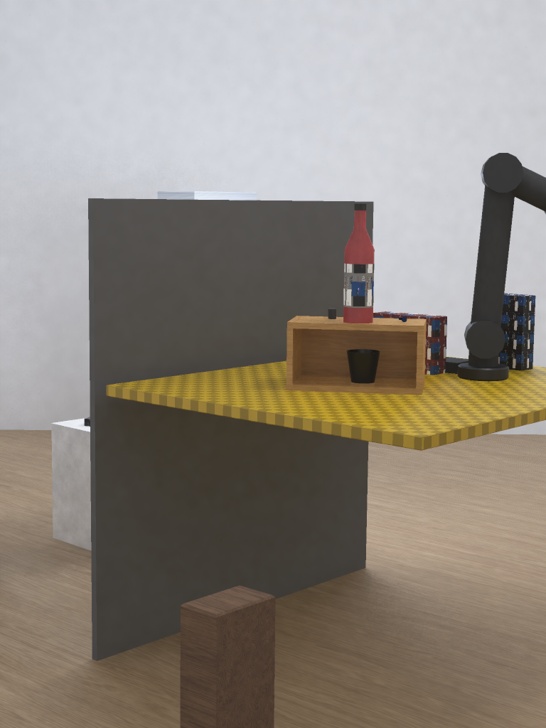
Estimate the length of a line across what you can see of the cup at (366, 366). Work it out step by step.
Physical size ≈ 7.1 cm
Edge pixels: (349, 366), (377, 366)
Size in the image = 377 − 349 = 28 px
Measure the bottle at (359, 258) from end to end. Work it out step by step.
Physical size ≈ 29.9 cm
Edge pixels: (358, 323), (360, 204)
Size in the image = √((360 − 358)² + (323 − 204)²) = 119 px
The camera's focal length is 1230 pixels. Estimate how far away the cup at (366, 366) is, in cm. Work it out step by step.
Depth = focal length × physical size ÷ size in the image = 1230 × 7.1 ÷ 28 = 311.9 cm
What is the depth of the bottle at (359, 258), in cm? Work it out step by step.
Depth = focal length × physical size ÷ size in the image = 1230 × 29.9 ÷ 119 = 309.1 cm
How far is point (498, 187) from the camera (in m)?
3.288
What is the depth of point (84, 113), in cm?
641.3
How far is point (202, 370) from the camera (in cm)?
352.1
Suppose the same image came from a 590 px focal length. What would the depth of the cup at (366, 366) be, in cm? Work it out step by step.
Depth = focal length × physical size ÷ size in the image = 590 × 7.1 ÷ 28 = 149.6 cm
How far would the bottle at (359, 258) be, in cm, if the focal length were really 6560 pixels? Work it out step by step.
Depth = focal length × physical size ÷ size in the image = 6560 × 29.9 ÷ 119 = 1648.3 cm
